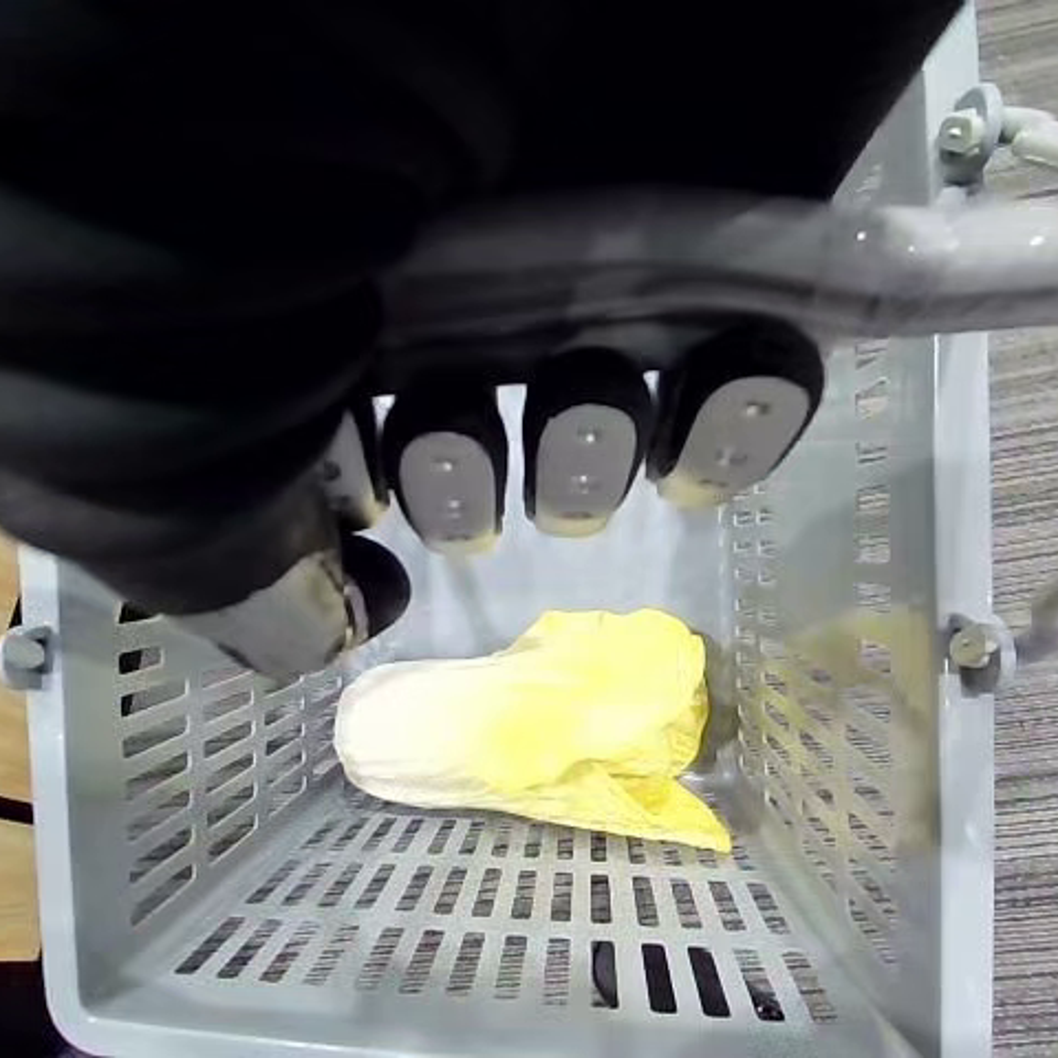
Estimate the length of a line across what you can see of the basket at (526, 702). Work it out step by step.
Real size ~ 24.6 cm
Edge pixels: (31, 711), (963, 695)
Apparent size = sqrt((963 - 31)**2 + (711 - 695)**2) = 932 px
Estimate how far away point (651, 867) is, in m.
0.273
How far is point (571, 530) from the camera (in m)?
0.106
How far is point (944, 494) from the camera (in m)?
0.147
